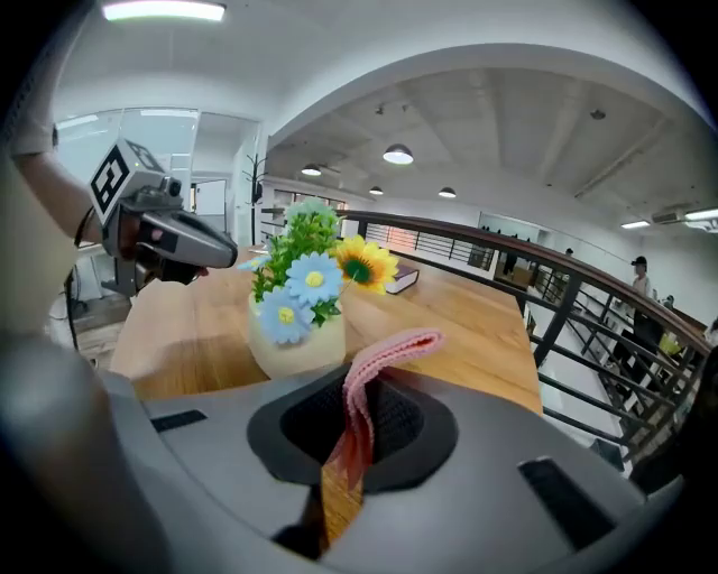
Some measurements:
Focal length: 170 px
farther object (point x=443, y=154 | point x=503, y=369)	point x=443, y=154
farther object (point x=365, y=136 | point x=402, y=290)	point x=365, y=136
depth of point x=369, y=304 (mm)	356
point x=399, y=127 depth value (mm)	3211
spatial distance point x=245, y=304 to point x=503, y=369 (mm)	463
